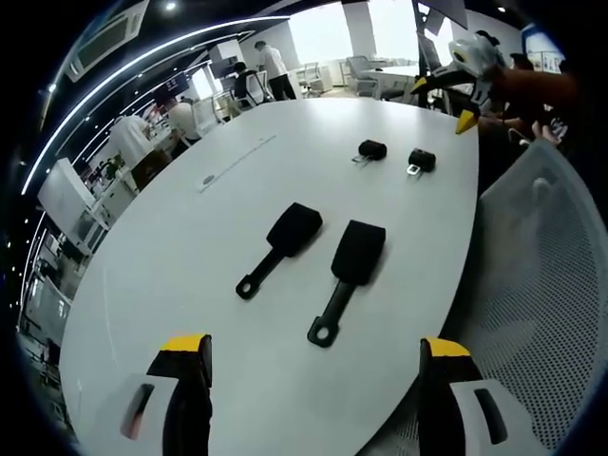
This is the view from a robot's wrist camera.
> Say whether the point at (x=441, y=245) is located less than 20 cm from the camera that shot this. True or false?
false
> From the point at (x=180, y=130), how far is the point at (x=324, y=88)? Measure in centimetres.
approximately 317.0 cm
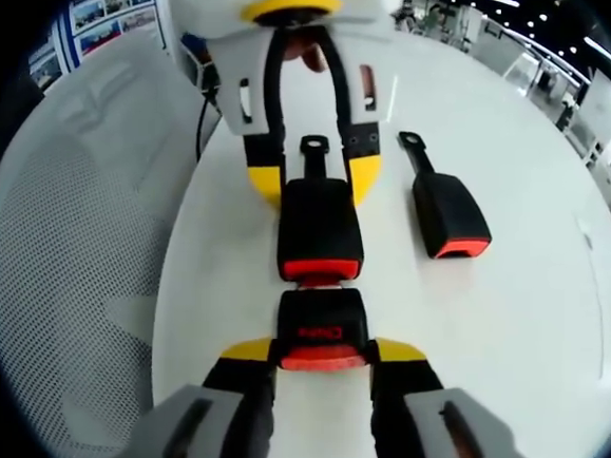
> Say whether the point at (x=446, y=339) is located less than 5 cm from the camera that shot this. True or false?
false
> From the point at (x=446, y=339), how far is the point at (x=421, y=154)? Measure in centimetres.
approximately 17.2 cm
